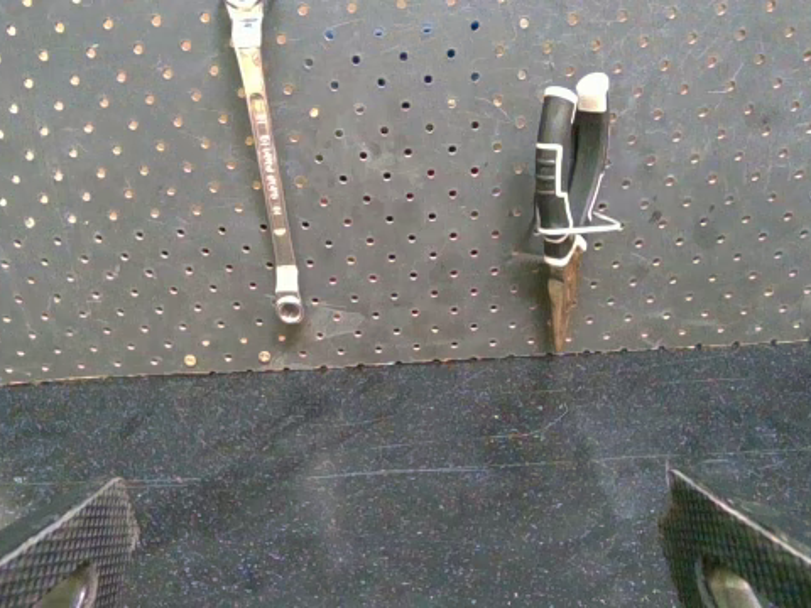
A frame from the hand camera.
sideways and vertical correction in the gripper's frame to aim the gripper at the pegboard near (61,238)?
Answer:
left: 215 millimetres, then down: 40 millimetres
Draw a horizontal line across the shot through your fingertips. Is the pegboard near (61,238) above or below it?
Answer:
above
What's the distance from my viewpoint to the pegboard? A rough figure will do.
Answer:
approximately 339 millimetres
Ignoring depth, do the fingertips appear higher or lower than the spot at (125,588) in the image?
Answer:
higher
